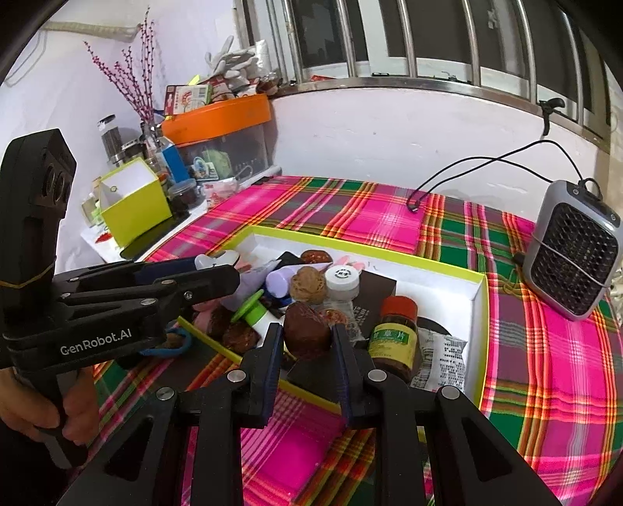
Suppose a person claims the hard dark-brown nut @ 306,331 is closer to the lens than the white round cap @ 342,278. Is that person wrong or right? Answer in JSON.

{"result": "right"}

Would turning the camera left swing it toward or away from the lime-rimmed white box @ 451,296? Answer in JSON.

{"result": "away from"}

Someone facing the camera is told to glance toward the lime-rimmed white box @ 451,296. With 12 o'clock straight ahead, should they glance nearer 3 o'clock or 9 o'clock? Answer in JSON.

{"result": "9 o'clock"}

